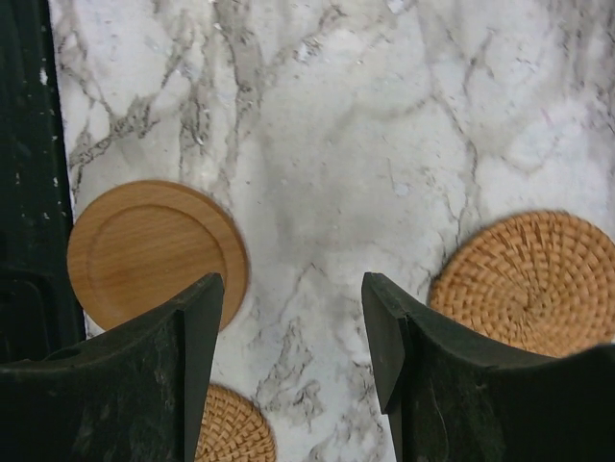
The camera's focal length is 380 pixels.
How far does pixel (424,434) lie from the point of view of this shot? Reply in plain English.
Close to 77 mm.
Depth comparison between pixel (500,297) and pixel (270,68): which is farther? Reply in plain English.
The more distant is pixel (500,297).
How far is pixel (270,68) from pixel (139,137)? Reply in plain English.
Approximately 70 mm.
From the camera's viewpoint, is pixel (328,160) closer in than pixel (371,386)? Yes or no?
Yes
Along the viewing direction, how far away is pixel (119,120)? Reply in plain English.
Pixel (119,120) sits about 176 mm away.
